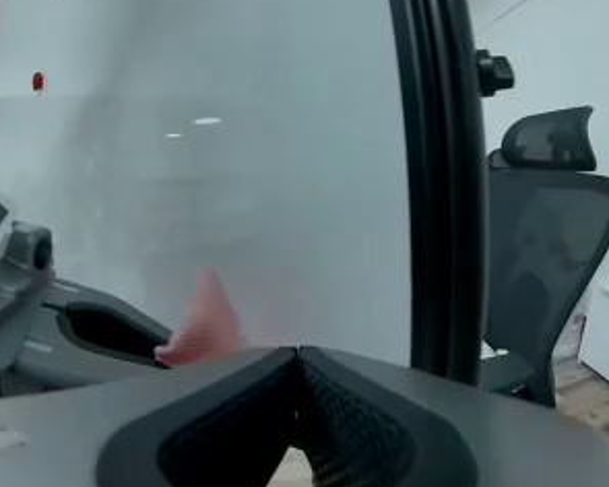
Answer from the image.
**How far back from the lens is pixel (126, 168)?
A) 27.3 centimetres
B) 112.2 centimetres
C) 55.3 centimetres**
A) 27.3 centimetres

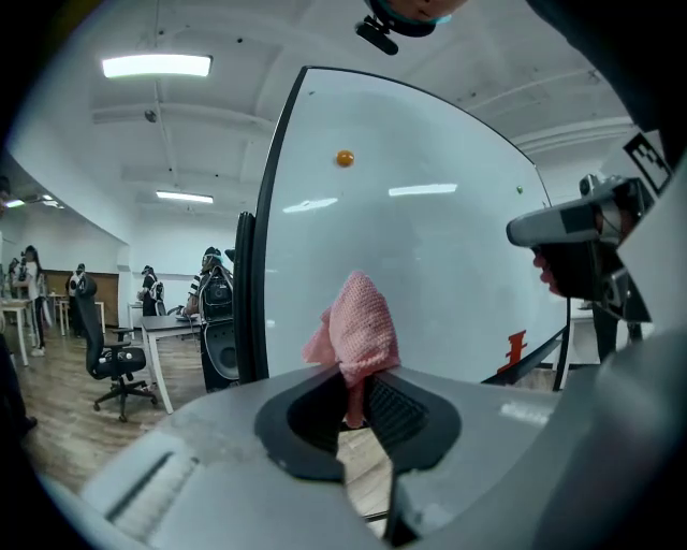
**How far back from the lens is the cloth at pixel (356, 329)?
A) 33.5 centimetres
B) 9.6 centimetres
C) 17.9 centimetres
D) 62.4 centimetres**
B) 9.6 centimetres

